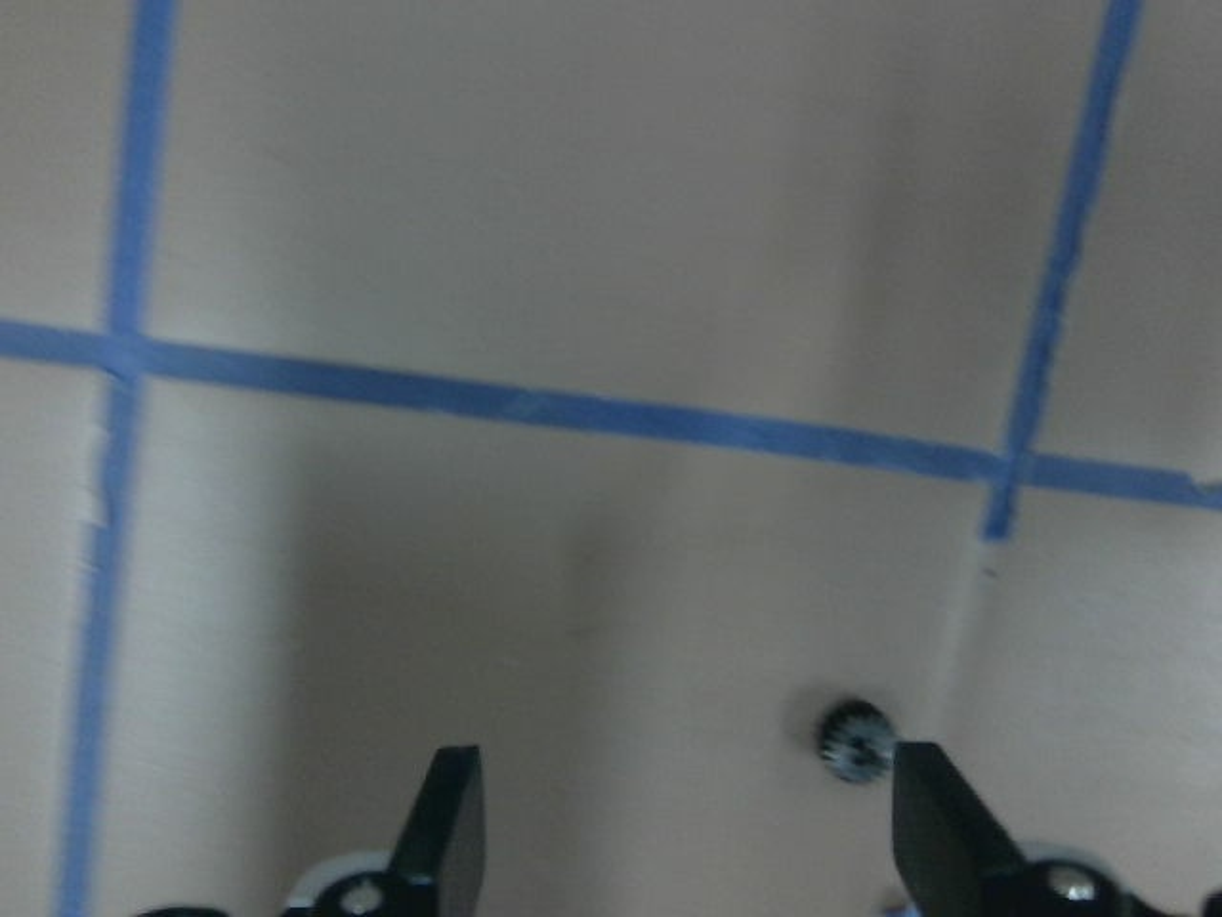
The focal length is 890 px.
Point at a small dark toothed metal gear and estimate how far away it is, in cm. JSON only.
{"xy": [854, 736], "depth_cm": 26.0}
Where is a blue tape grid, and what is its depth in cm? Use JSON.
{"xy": [125, 352], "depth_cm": 23.0}
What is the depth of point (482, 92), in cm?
22.7
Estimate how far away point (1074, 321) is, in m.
0.248
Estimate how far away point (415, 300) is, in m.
0.234
